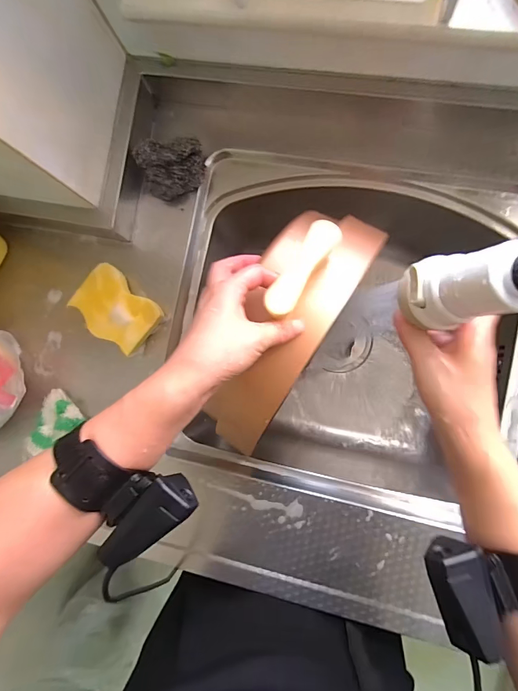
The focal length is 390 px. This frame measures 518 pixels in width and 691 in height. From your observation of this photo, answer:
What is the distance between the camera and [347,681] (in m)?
0.36

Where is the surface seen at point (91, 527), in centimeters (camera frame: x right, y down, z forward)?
(-11.4, 12.4, 26.7)

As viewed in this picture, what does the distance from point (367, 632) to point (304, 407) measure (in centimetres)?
31.4

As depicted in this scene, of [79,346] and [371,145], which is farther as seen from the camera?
[371,145]

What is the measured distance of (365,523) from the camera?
452 mm

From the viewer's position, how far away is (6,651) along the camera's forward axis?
0.90 m

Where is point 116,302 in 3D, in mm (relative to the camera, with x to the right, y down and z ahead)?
(-173, -52, 475)

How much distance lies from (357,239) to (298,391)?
0.33m

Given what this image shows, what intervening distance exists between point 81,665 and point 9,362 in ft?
3.26

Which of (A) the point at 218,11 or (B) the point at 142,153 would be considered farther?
(B) the point at 142,153

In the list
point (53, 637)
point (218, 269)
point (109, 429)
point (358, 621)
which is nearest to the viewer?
point (109, 429)

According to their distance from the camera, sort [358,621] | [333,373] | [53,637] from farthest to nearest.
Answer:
[53,637] → [333,373] → [358,621]

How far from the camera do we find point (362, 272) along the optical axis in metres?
0.34

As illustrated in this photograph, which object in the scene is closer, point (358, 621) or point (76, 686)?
point (358, 621)

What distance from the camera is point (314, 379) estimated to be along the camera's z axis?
667mm

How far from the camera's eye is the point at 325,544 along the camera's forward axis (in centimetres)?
45.9

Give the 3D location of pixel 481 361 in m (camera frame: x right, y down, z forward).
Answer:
(0.160, 0.011, 0.282)

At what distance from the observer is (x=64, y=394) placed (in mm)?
506

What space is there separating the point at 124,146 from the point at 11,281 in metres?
0.25

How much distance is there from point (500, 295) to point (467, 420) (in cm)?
9.4

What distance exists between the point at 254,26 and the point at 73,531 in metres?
0.44

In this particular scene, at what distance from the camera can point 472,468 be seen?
0.882 ft

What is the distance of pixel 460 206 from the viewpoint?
17.94 inches
